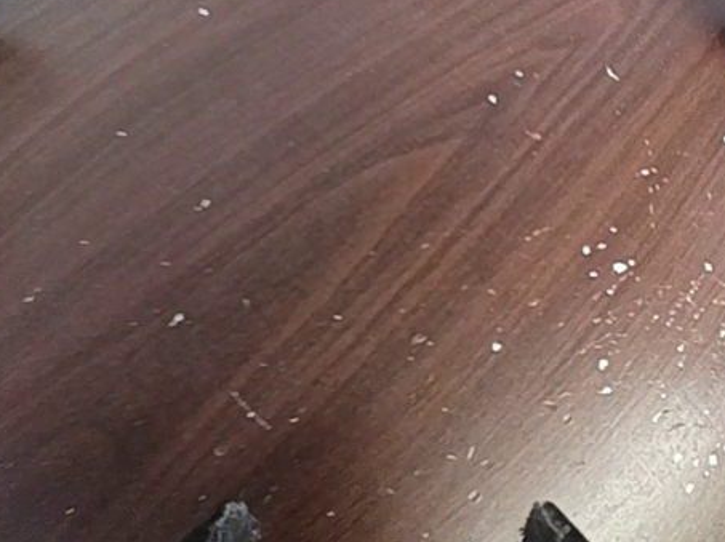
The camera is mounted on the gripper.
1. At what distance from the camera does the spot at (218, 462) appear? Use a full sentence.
From where the picture was taken, the spot at (218, 462) is about 17.4 cm away.
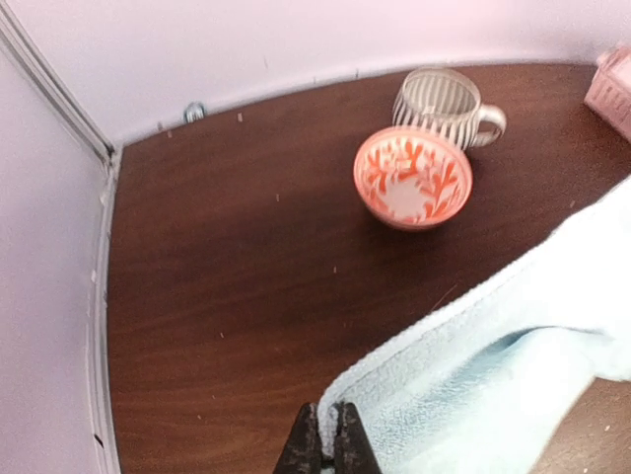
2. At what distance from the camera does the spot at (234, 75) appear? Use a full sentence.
From where the picture was taken, the spot at (234, 75) is about 44.3 cm away.
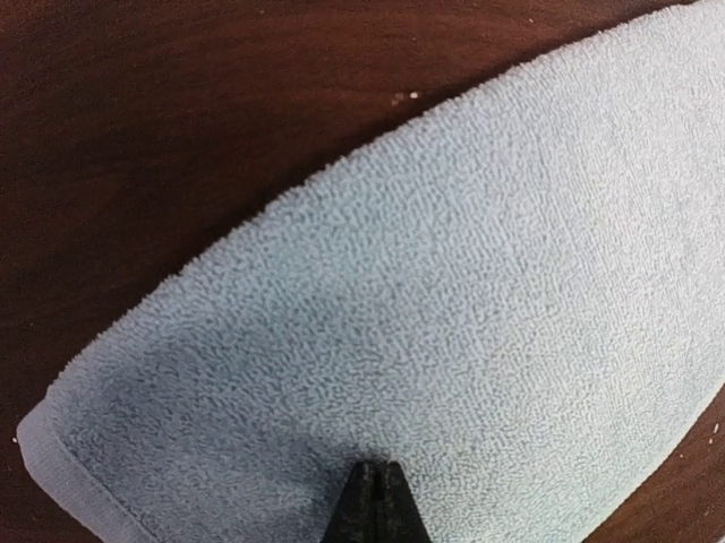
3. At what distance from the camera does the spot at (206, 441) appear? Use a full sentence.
From where the picture was taken, the spot at (206, 441) is about 8.3 cm away.
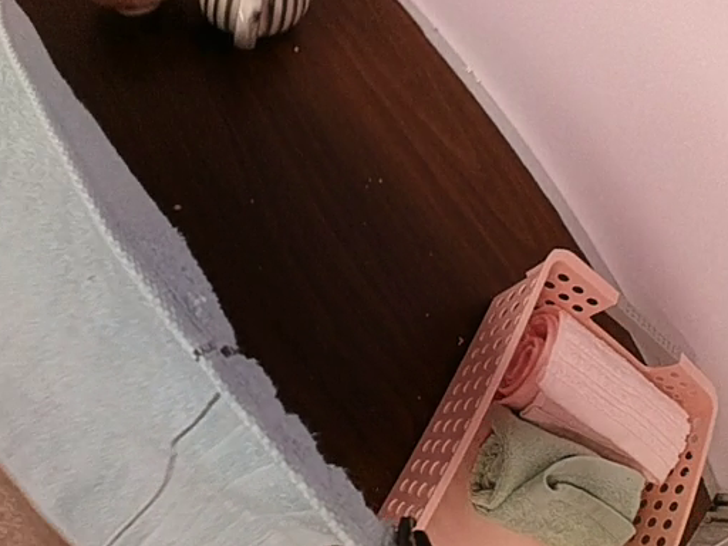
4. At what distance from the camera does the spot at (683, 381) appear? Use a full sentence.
From where the picture was taken, the spot at (683, 381) is about 31.4 cm away.
